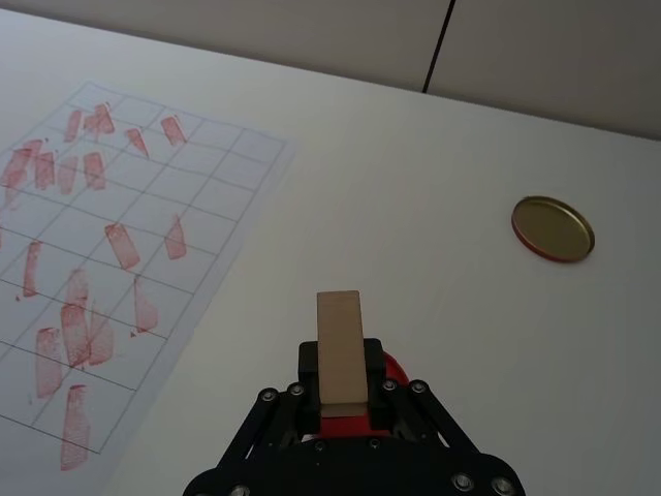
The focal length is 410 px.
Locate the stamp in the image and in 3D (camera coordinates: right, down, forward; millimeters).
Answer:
[341, 346], at (5, 38, 158)

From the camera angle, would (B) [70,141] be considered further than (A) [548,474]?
Yes

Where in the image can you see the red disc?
[392, 366]

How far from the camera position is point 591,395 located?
0.26 metres

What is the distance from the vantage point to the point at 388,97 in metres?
0.40

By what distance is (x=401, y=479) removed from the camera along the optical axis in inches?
4.10

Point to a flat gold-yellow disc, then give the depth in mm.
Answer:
(553, 228), 326 mm

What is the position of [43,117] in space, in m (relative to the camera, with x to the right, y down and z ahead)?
(-0.235, -0.108, 0.332)

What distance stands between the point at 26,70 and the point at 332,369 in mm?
399

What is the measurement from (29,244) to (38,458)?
138 millimetres

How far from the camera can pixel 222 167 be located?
32.5cm

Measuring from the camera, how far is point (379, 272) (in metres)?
0.29

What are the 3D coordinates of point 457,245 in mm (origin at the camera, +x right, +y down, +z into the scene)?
(97, -2, 310)

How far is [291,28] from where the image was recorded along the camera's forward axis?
391mm

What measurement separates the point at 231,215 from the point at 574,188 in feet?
0.97

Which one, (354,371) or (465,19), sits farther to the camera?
(465,19)

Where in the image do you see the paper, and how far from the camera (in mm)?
[125,238], 280 mm

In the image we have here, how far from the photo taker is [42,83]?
1.164ft

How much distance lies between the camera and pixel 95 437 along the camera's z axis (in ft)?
0.69

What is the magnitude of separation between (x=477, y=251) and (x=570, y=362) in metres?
0.10
